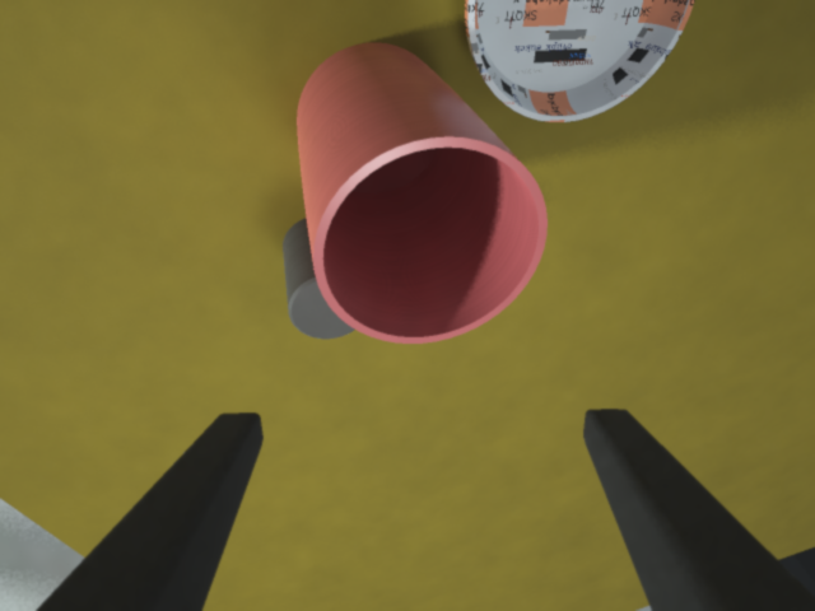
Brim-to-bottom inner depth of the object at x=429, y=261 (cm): 11.5 centimetres
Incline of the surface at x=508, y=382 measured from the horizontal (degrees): 0°
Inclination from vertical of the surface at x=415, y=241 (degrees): 1°
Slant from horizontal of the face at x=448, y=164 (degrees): 88°
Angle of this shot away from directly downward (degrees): 40°
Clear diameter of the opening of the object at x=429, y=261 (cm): 7.5 centimetres
